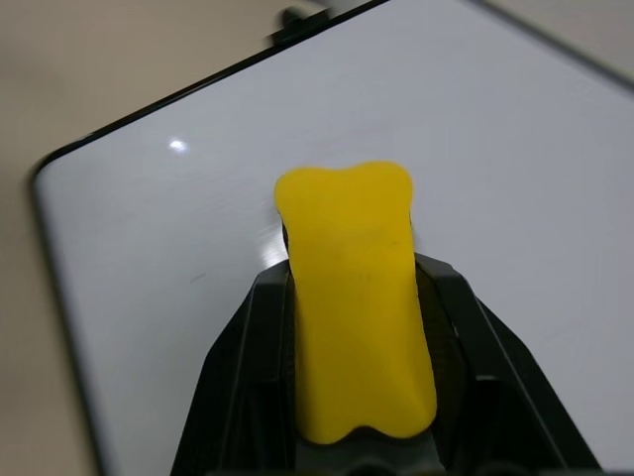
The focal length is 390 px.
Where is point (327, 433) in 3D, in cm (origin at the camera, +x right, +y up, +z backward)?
(0.3, -3.8, -7.5)

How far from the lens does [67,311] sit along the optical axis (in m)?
0.105

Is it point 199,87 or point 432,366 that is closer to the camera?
point 432,366

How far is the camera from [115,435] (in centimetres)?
8.8

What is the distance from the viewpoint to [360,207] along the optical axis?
9.6cm

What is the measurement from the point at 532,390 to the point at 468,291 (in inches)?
0.85

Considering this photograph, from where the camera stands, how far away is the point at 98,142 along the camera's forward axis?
13.6 centimetres

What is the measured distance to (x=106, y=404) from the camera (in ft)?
0.299

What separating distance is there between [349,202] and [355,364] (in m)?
0.039

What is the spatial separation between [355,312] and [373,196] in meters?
0.030

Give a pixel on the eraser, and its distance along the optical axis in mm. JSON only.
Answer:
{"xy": [355, 317], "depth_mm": 83}

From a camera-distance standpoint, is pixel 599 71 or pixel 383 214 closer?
pixel 383 214

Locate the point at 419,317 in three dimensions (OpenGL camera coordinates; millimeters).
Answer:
(23, -17, -83)

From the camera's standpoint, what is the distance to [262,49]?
15.4 cm

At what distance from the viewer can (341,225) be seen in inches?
3.70

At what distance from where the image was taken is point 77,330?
102mm

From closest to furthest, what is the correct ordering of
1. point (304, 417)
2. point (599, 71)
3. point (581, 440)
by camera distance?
point (581, 440)
point (304, 417)
point (599, 71)
